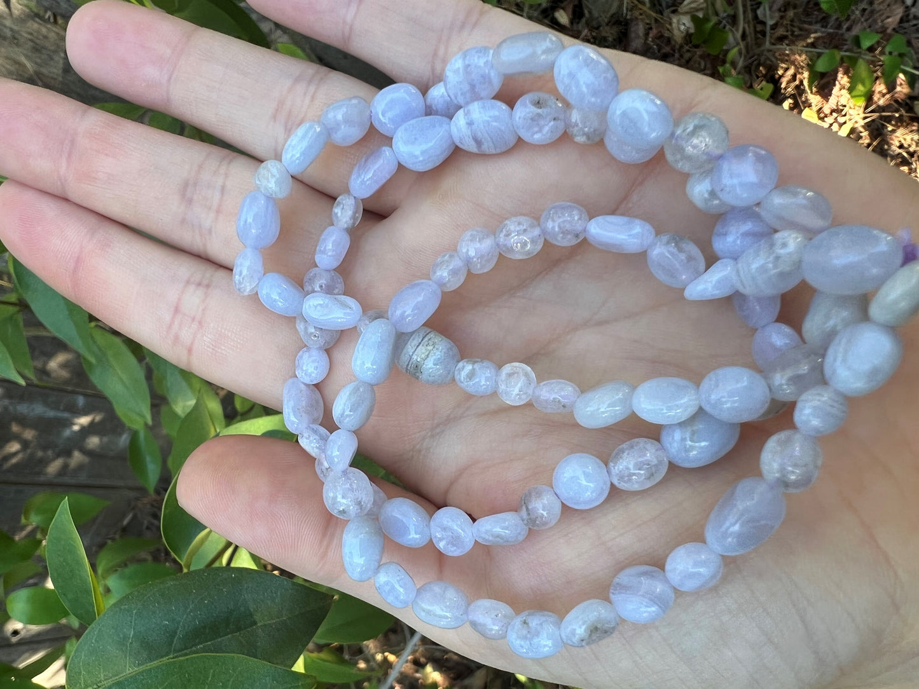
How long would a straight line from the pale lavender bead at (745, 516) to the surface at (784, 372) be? 2.5 cm
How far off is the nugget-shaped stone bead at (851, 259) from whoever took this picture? 16.4 cm
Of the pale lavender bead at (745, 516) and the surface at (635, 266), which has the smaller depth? the pale lavender bead at (745, 516)
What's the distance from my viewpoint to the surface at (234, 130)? 22.0 cm
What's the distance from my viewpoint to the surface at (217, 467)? 18.9 cm
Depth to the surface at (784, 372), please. 17.5 cm
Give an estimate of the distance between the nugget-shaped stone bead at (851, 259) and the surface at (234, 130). 12.7 cm
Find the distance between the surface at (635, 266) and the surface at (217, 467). 8.8 cm
